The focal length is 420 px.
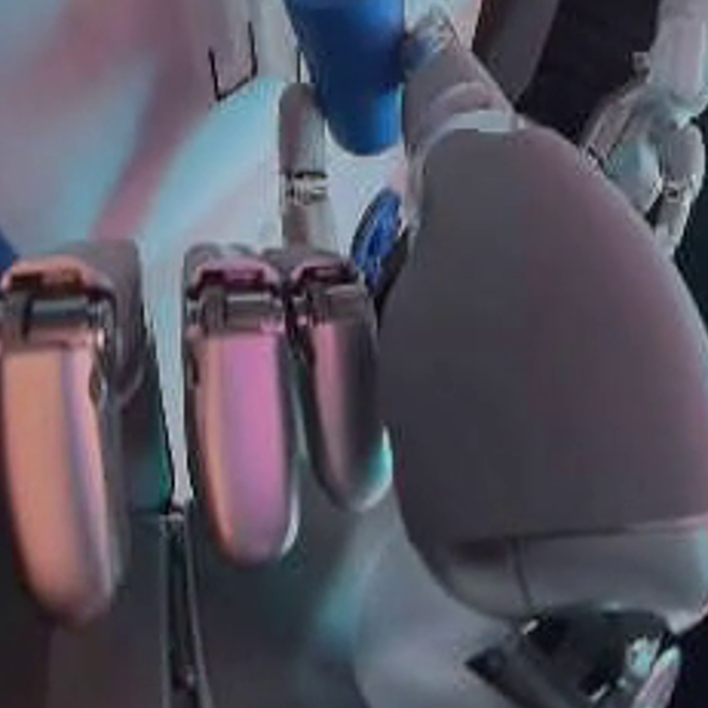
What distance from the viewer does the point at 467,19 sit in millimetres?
273

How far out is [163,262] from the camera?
0.541 ft

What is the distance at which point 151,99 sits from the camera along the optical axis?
0.383ft

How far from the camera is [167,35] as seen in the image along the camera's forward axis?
0.349 ft

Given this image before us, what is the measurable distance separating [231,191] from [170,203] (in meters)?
0.03

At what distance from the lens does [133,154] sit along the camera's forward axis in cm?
12.4

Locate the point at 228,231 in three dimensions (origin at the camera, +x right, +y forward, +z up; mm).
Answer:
(-60, 187, 44)

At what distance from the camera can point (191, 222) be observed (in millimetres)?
165

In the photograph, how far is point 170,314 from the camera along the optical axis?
18.6cm

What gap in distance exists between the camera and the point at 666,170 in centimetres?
26.3

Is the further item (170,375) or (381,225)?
(381,225)

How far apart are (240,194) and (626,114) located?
1.085 ft

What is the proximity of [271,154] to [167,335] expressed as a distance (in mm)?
87

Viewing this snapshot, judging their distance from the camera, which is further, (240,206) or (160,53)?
(240,206)

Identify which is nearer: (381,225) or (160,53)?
(160,53)

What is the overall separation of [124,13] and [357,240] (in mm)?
246

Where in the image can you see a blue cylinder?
(354, 22)

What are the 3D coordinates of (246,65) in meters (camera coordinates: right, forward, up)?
(-0.040, 0.127, 0.079)
